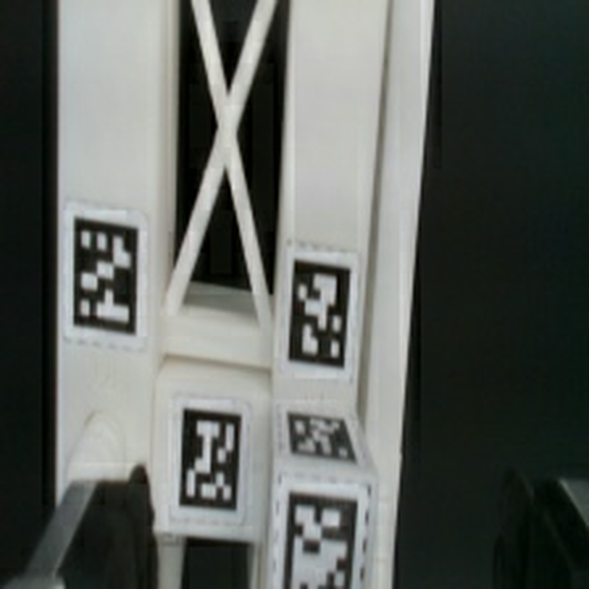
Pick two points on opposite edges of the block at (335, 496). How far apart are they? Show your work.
Actual span: about 2.9 cm
Edge pixels: (273, 494), (378, 499)
Apparent span = sqrt((378 - 273)^2 + (499 - 494)^2) = 105 px
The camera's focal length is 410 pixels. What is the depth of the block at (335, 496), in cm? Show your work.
Depth = focal length * actual span / apparent span = 410 * 2.9 / 105 = 11.3 cm
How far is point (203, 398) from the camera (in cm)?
14.3
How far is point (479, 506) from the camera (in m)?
0.259
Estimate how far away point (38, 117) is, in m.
0.219
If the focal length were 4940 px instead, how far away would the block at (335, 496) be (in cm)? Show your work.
Depth = focal length * actual span / apparent span = 4940 * 2.9 / 105 = 136.4 cm
